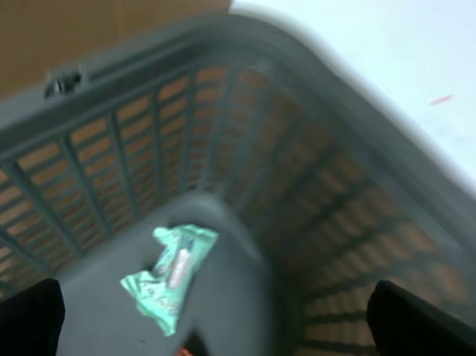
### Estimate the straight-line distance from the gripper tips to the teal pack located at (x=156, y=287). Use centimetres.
about 27.8 centimetres

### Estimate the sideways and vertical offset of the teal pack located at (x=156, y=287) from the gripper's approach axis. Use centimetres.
left: 6.2 centimetres / down: 18.5 centimetres

